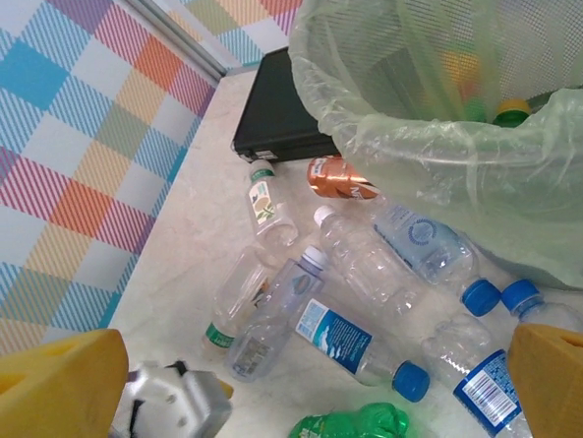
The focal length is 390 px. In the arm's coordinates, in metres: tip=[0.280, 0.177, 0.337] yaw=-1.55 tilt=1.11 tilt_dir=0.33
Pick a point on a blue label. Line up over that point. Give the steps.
Blue label: at (486, 391)
Where the gripper would land: (507, 414)
Offset right in the picture ≈ -0.012 m
Offset up in the picture ≈ 0.016 m
Picture right, in the arm's axes = (cos(yaw), sin(yaw)) = (cos(-1.55), sin(-1.55)) = (0.021, -1.000)
Picture up, in the arm's axes = (-sin(yaw), cos(yaw)) = (1.000, 0.021)
Move = offset right · picture right + offset up · picture up = -0.012 · (0.021, -1.000) + 0.016 · (1.000, 0.021) = (0.016, 0.012) m
New position = tip + move = (0.280, 0.177) + (0.016, 0.012) = (0.296, 0.189) m
Length of the move = √(0.016² + 0.012²) = 0.02000 m
Lined up before the move (within 0.02 m)? 0.02000 ≥ 0.02, so no
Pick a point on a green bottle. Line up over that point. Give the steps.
Green bottle: at (377, 420)
Where the gripper would land: (507, 414)
Offset right in the picture ≈ -0.109 m
Offset up in the picture ≈ 0.000 m
Picture right, in the arm's axes = (cos(yaw), sin(yaw)) = (cos(-1.55), sin(-1.55)) = (0.021, -1.000)
Picture up, in the arm's axes = (-sin(yaw), cos(yaw)) = (1.000, 0.021)
Move = offset right · picture right + offset up · picture up = -0.109 · (0.021, -1.000) + 0.000 · (1.000, 0.021) = (-0.002, 0.109) m
New position = tip + move = (0.280, 0.177) + (-0.002, 0.109) = (0.278, 0.286) m
Length of the move = √((-0.002)² + 0.109²) = 0.109 m
Lined up before the move (within 0.02 m)? 0.109 ≥ 0.02, so no
